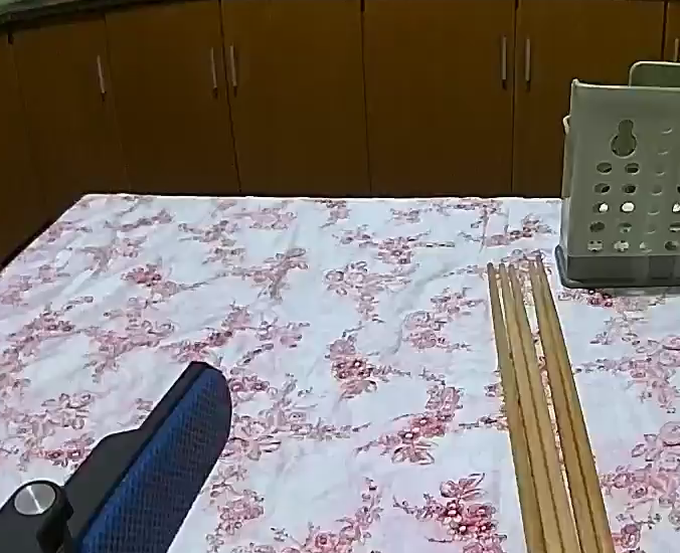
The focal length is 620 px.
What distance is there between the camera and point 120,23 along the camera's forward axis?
1568 millimetres

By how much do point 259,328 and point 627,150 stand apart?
0.847ft

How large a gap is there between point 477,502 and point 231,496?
114mm

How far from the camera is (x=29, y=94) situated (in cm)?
174.0

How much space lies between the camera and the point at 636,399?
301mm

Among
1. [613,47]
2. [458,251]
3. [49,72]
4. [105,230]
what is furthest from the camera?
[49,72]

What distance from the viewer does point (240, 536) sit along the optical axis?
263mm

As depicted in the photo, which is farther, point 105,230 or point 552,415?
point 105,230

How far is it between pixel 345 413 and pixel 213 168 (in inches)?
59.13

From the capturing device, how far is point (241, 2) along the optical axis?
1.47 meters

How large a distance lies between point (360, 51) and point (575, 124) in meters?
1.23

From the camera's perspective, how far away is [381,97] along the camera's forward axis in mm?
1531

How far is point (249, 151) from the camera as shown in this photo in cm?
168.3

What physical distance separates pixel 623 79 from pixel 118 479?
5.139 ft

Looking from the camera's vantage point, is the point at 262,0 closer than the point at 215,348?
No

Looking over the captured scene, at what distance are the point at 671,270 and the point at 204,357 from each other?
1.029ft

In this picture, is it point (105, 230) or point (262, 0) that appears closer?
point (105, 230)

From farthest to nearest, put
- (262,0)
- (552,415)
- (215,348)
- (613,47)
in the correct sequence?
(262,0)
(613,47)
(215,348)
(552,415)

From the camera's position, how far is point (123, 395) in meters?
0.35

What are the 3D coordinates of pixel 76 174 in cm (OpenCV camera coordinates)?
(-85.6, -28.9, 185.1)

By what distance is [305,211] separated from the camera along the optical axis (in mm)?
540

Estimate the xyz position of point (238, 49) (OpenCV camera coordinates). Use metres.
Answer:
(-0.283, -0.575, 1.537)

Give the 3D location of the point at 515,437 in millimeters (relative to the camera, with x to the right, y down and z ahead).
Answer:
(84, 82, 295)
